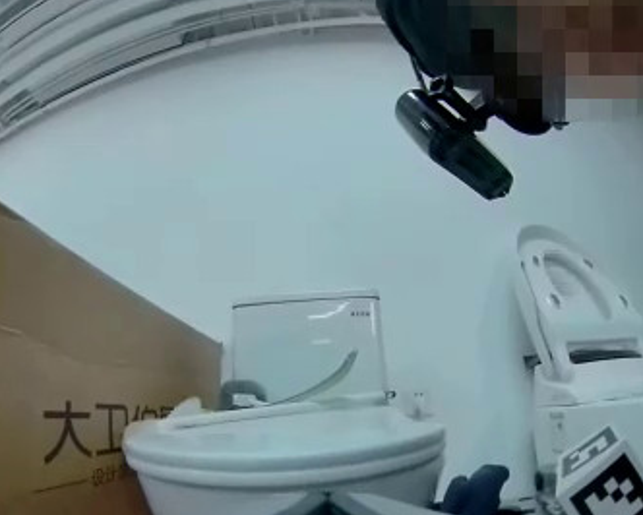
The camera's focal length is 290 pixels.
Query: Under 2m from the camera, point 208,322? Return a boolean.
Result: true
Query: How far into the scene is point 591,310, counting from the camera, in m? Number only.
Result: 0.684
